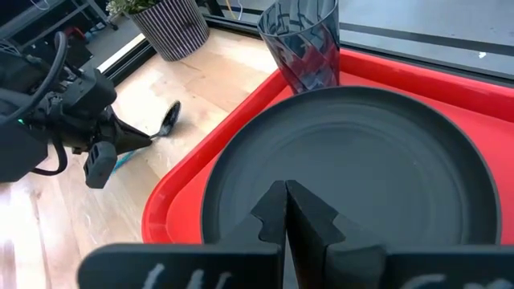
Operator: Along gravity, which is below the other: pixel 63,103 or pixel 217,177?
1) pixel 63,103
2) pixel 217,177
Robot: 2)
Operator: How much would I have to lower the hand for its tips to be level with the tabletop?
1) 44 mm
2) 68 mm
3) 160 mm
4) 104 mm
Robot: 3)
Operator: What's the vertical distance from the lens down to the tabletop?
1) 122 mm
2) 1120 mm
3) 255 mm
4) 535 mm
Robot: 3)
